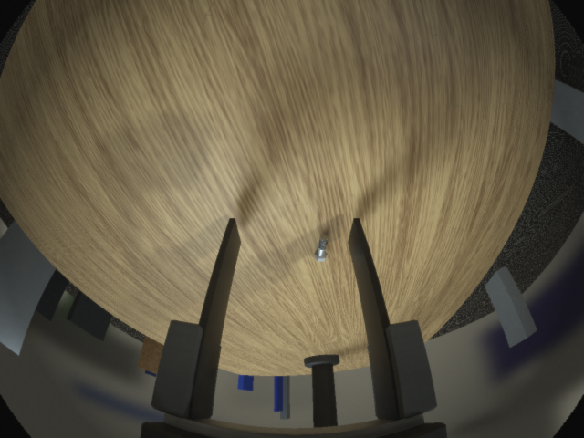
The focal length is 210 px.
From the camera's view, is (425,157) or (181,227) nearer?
(425,157)

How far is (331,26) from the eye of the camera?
0.216ft

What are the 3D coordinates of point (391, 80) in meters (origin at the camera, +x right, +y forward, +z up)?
(0.049, 0.082, 0.069)

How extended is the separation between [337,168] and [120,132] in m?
0.136

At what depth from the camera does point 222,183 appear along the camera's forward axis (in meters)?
0.122

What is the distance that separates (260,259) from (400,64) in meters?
0.166

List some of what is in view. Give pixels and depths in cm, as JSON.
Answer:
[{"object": "bolt", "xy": [320, 252], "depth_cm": 15.4}]

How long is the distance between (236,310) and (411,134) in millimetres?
255

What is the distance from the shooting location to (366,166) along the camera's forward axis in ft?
0.379

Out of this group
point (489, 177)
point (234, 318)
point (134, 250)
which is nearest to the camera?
point (489, 177)

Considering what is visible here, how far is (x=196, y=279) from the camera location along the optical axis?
195 mm

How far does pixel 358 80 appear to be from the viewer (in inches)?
3.29

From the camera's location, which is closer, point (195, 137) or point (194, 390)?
point (194, 390)

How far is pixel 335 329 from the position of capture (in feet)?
0.968

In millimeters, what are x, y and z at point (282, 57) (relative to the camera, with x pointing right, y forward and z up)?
(-4, 77, 74)

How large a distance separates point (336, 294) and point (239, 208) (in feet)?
0.468

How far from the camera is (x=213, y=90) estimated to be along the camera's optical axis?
0.086 metres

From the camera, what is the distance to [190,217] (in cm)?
14.0
